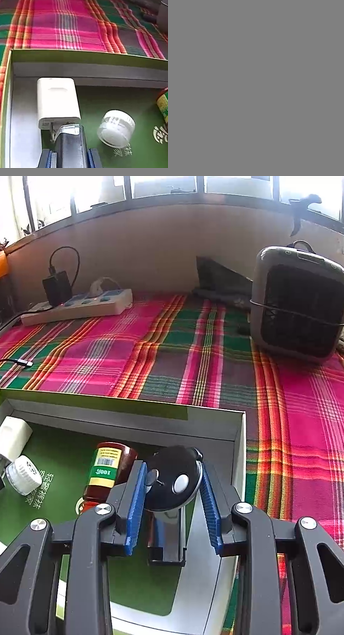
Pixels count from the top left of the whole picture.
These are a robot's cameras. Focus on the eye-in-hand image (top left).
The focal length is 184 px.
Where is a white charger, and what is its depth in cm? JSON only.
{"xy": [58, 98], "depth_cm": 14.4}
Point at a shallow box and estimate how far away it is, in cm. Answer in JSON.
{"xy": [128, 58], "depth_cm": 17.3}
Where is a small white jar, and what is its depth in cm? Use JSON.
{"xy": [116, 128], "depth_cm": 13.3}
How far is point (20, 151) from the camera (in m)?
0.135
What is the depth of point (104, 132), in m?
0.138
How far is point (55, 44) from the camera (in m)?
0.217
